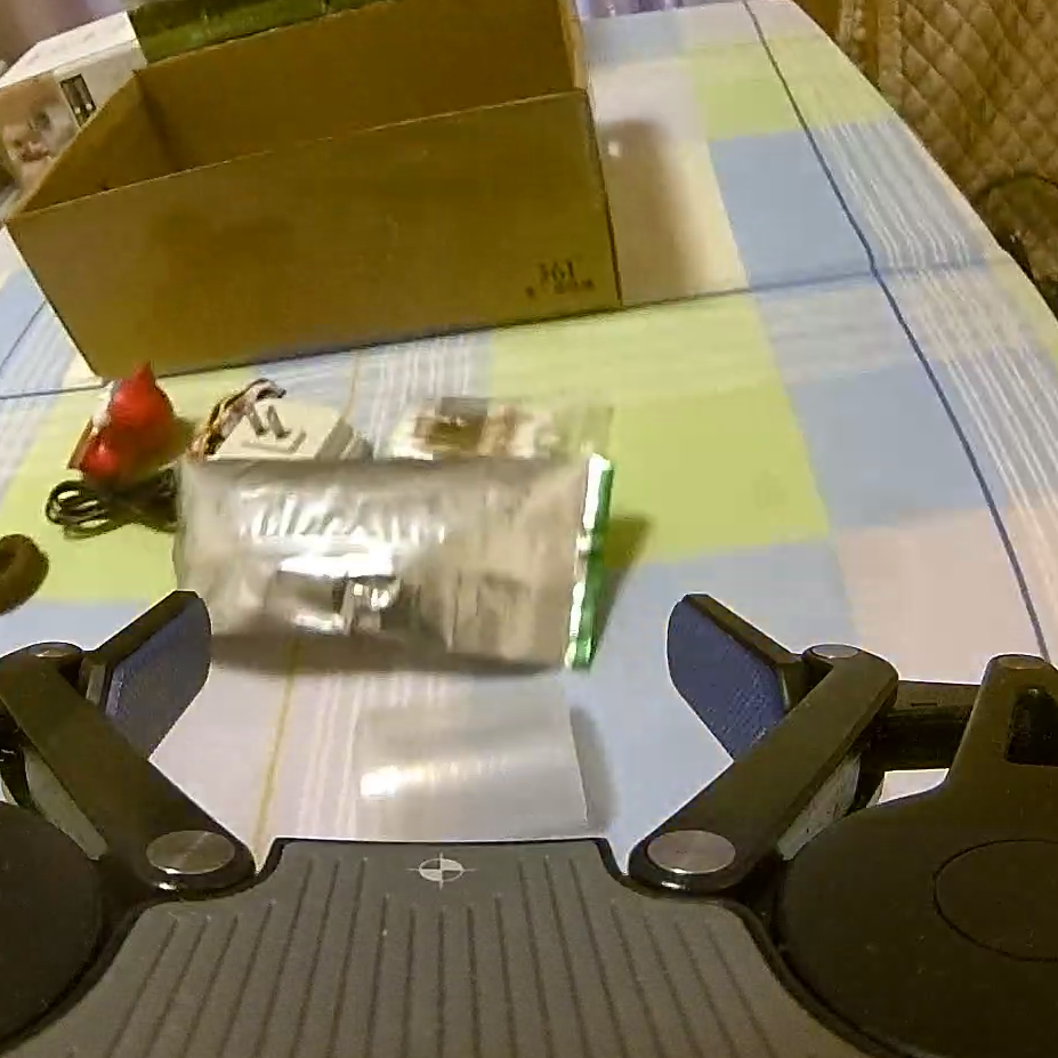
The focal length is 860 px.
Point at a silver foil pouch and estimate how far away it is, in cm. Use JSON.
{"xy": [476, 557], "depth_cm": 31.5}
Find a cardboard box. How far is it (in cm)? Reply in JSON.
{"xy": [387, 170], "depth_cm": 40.8}
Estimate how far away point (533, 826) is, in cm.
25.7
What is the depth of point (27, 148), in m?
0.73
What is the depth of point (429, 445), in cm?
38.8
